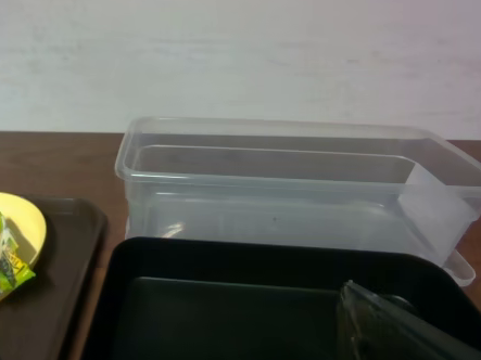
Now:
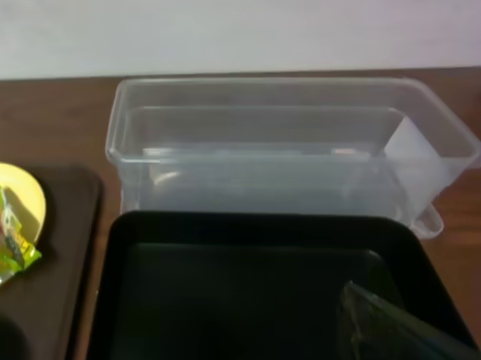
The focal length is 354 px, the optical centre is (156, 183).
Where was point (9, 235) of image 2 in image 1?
[3, 257]
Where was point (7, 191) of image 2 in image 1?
[7, 220]
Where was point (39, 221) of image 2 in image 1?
[36, 249]
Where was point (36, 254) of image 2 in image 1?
[30, 274]
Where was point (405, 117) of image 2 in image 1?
[416, 164]
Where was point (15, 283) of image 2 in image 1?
[1, 309]
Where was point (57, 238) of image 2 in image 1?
[53, 267]
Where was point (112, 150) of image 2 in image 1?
[121, 166]
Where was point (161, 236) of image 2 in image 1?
[165, 270]
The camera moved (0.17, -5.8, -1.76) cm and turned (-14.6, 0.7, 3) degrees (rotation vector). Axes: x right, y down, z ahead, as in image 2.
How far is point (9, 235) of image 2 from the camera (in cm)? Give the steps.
Same point in image 1: (3, 257)
Lens distortion: small
Without the rotation = (3, 257) rotated by (14.6, -0.7, -3) degrees = (3, 174)
Disparity in y = 174 - 235 = -61 px
Pixels from centre = 174 - 183 = -9 px
Depth = (focal length * move down - pixels from centre * move ahead) / disparity = (354 * (-5.8) - (-9) * (-1.76)) / (-61) = (-2053.2 - 15.84) / (-61) = -2069.04 / (-61) = 33.9 cm
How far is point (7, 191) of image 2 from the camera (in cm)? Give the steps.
Same point in image 1: (7, 220)
Lens distortion: small
Without the rotation = (7, 220) rotated by (14.6, -0.7, -3) degrees = (1, 137)
Disparity in y = 137 - 191 = -54 px
Pixels from centre = 137 - 183 = -46 px
Depth = (focal length * move down - pixels from centre * move ahead) / disparity = (354 * (-5.8) - (-46) * (-1.76)) / (-54) = (-2053.2 - 80.96) / (-54) = -2134.16 / (-54) = 39.5 cm
